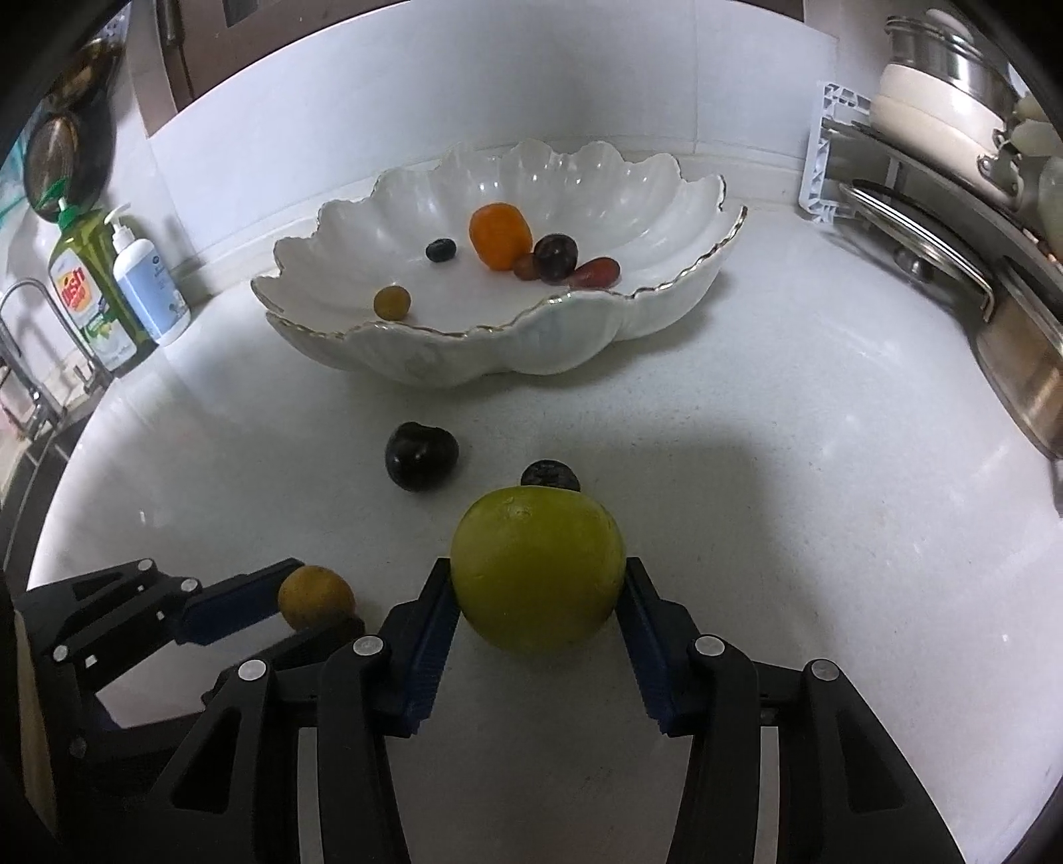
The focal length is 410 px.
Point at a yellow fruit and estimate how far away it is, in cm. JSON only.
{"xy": [537, 556], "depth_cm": 9.1}
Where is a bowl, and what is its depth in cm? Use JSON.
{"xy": [367, 247], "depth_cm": 26.3}
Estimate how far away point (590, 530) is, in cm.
9.6
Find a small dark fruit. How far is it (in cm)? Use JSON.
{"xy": [418, 454], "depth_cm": 15.0}
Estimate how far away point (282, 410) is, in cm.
20.8
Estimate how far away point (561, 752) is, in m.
0.103
